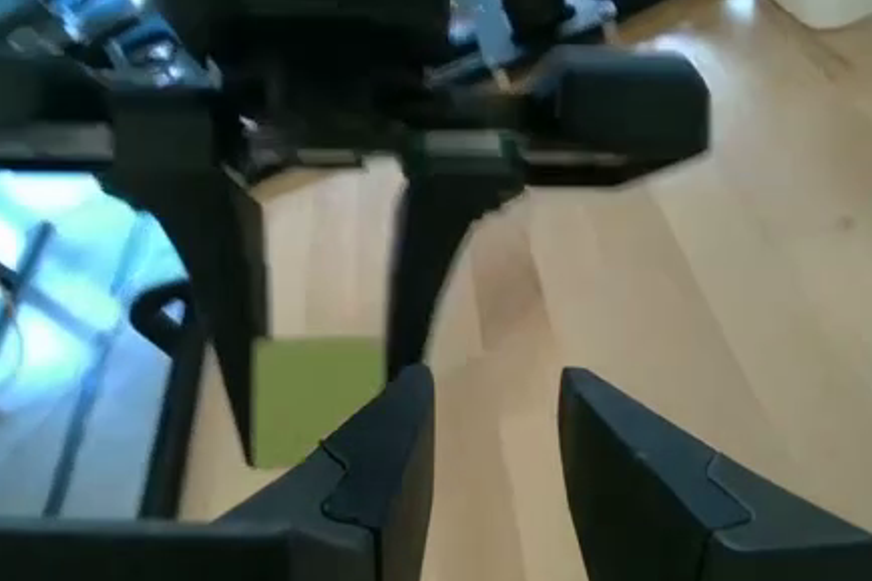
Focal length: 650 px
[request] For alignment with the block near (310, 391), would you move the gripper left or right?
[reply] My answer: left.
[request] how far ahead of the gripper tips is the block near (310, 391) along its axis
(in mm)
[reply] Roughly 43 millimetres.
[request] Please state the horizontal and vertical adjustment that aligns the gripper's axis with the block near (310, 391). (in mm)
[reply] Move the gripper 41 millimetres left and 23 millimetres down.
